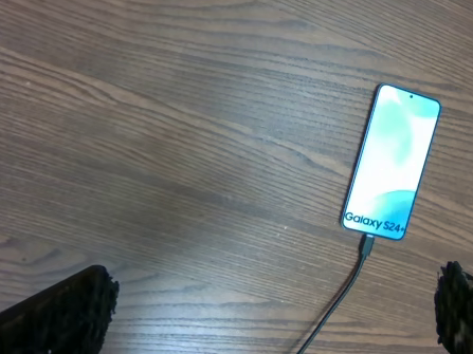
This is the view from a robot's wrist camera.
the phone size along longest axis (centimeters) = 15.7
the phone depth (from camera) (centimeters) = 36.1
